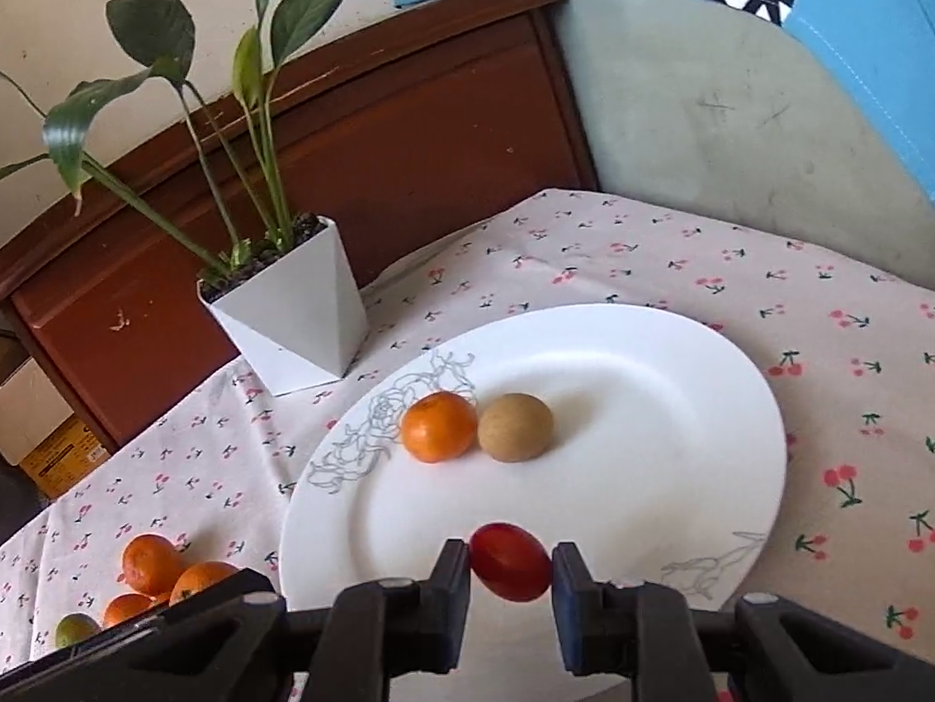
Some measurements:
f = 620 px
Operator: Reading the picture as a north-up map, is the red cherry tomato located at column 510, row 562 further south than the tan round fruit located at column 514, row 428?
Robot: yes
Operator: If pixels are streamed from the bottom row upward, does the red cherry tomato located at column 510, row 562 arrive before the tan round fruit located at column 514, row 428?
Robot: yes
